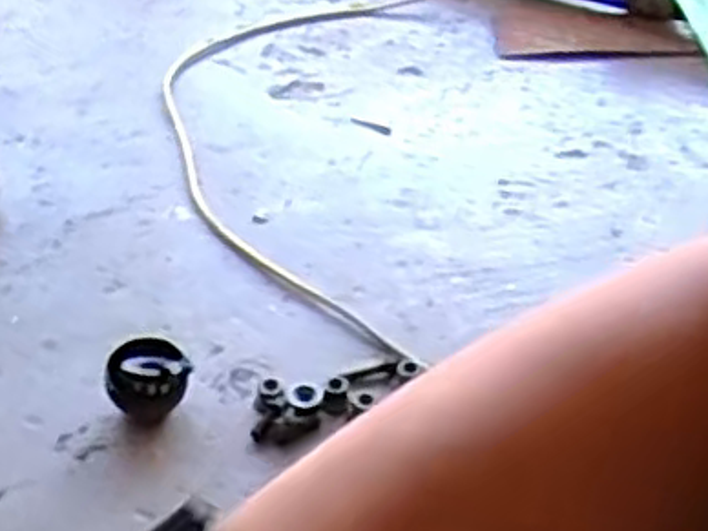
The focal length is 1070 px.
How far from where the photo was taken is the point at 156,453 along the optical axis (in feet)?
2.856

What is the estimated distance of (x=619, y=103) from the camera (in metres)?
1.327

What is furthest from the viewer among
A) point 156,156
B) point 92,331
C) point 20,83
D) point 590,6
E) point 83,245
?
point 590,6

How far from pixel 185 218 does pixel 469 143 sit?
1.201 feet

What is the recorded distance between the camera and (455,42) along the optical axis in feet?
4.665

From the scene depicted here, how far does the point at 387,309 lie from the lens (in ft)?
3.374

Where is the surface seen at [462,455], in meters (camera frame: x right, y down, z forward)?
(0.025, 0.043, 0.249)

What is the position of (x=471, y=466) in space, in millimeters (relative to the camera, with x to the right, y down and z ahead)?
(27, 46, 249)

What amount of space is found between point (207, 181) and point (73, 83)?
0.288m

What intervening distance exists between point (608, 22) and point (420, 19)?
0.252 meters

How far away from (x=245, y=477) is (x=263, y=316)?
0.591 ft

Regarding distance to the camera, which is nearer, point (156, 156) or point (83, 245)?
point (83, 245)

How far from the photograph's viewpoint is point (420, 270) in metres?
1.076

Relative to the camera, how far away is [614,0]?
4.871 ft

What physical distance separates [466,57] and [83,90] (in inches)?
19.45

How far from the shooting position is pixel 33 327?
990mm

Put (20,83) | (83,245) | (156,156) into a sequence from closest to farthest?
(83,245) < (156,156) < (20,83)

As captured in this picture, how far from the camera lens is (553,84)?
4.484 feet

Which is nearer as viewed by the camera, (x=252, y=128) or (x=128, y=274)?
(x=128, y=274)

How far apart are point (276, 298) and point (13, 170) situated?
377 mm

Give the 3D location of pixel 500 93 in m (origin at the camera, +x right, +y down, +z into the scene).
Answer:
(0.182, -0.214, 1.347)

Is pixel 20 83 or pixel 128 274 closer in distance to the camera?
pixel 128 274

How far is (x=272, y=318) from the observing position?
100.2 cm
